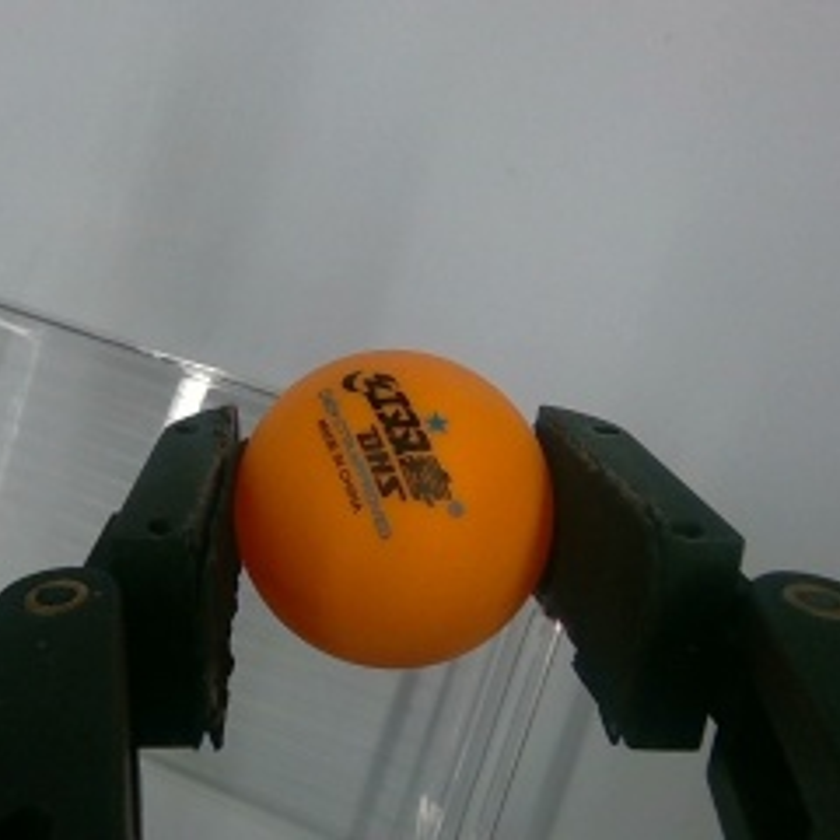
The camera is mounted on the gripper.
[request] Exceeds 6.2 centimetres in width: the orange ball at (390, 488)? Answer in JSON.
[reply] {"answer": false}
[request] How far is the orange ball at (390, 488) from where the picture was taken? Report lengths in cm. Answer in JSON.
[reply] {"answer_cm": 6.9}
